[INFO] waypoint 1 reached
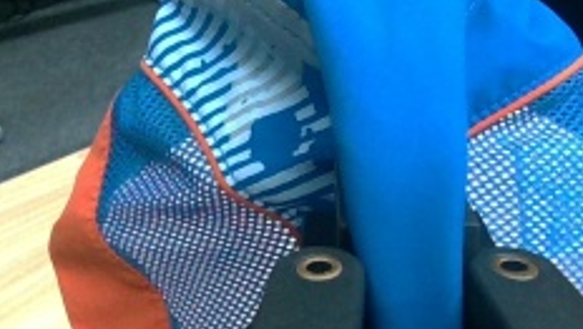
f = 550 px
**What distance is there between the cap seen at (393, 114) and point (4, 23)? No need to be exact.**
About 2066 millimeters.

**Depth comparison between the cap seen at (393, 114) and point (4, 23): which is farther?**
Point (4, 23).

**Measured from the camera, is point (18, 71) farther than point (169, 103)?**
Yes.

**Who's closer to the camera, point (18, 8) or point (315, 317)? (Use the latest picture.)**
Point (315, 317).

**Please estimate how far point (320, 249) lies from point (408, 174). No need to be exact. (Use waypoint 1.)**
About 17 millimeters.

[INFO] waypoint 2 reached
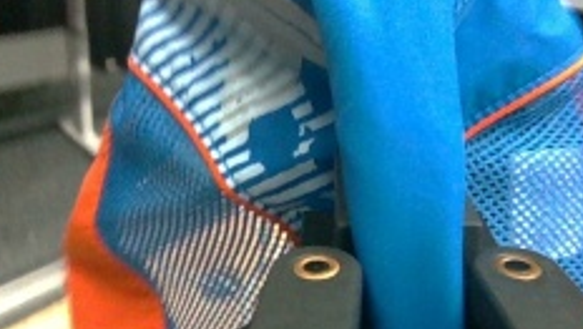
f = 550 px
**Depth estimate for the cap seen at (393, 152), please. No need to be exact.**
About 81 millimeters.

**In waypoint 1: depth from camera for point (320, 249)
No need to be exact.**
About 79 millimeters.

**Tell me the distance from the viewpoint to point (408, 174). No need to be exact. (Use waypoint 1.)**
About 81 millimeters.

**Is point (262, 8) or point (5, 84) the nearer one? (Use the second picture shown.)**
Point (262, 8).

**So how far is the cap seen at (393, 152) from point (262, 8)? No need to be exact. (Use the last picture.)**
About 40 millimeters.

